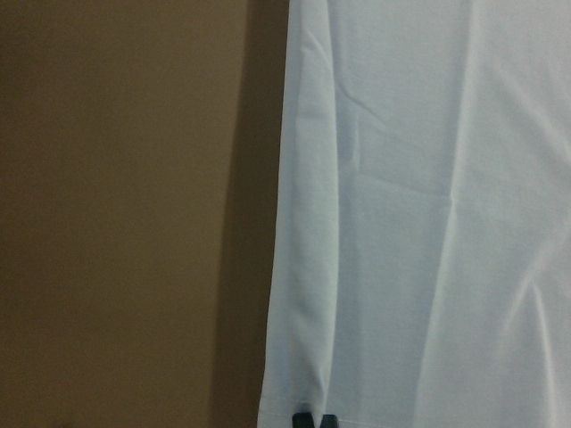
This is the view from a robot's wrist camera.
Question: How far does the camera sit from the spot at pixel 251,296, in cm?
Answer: 22 centimeters

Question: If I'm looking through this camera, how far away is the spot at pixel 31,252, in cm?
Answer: 19 centimeters

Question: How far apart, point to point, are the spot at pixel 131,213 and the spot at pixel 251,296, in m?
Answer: 0.07 meters

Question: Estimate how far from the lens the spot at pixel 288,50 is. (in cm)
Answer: 24 centimeters

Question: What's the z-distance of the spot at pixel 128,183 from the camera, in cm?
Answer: 20 centimeters

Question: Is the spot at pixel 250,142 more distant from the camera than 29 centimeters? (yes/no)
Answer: No

